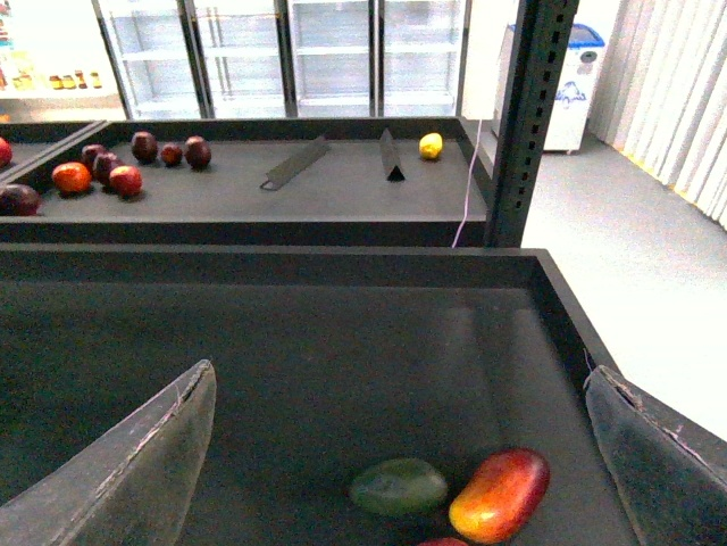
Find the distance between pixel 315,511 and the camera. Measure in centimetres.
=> Roughly 47.2 centimetres from the viewpoint.
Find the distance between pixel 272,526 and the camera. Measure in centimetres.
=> Roughly 46.0 centimetres from the viewpoint.
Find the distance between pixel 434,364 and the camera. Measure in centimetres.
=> Roughly 65.9 centimetres from the viewpoint.
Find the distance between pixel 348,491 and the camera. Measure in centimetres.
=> Roughly 48.9 centimetres from the viewpoint.
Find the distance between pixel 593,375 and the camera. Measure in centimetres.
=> Roughly 9.7 centimetres from the viewpoint.
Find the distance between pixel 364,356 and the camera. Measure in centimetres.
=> Roughly 67.3 centimetres from the viewpoint.
